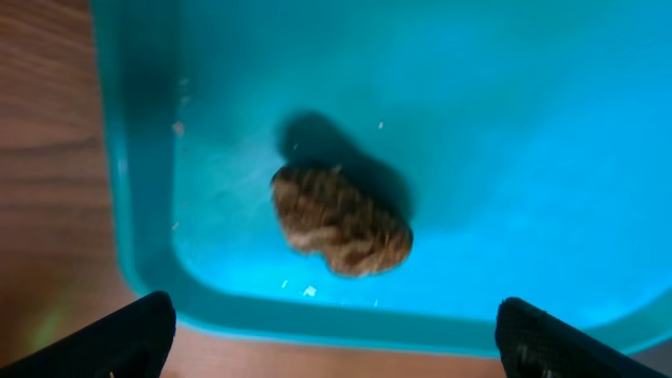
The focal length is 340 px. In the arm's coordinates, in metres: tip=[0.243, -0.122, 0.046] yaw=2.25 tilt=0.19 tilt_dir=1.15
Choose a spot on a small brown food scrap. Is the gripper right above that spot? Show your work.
Small brown food scrap: at (337, 225)
Going straight down, the gripper lands at: (328, 253)
Error right in the image ≈ 0.003 m
Error up in the image ≈ 0.009 m
Image right, in the arm's axes = (cos(yaw), sin(yaw)) = (cos(2.25), sin(2.25)) = (-0.628, 0.778)
Image up, in the arm's axes = (-sin(yaw), cos(yaw)) = (-0.778, -0.628)
Move = error right × image right + error up × image up = 0.003 × (-0.628, 0.778) + 0.009 × (-0.778, -0.628) = (-0.009, -0.003) m
New position = tip + move = (0.243, -0.122) + (-0.009, -0.003) = (0.234, -0.125) m
Length of the move = √((-0.009)² + (-0.003)²) = 0.009 m
Lined up (within 0.02 m)? 0.009 < 0.02, so yes
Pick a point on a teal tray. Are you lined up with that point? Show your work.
Teal tray: at (488, 103)
Going straight down, the gripper lands at: (328, 253)
Error right in the image ≈ 0.059 m
Error up in the image ≈ 0.038 m
Image right, in the arm's axes = (cos(yaw), sin(yaw)) = (cos(2.25), sin(2.25)) = (-0.628, 0.778)
Image up, in the arm's axes = (-sin(yaw), cos(yaw)) = (-0.778, -0.628)
Move = error right × image right + error up × image up = 0.059 × (-0.628, 0.778) + 0.038 × (-0.778, -0.628) = (-0.067, 0.022) m
New position = tip + move = (0.243, -0.122) + (-0.067, 0.022) = (0.176, -0.100) m
Length of the move = √((-0.067)² + 0.022²) = 0.071 m
Lined up (within 0.02 m)? 0.071 ≥ 0.02, so no
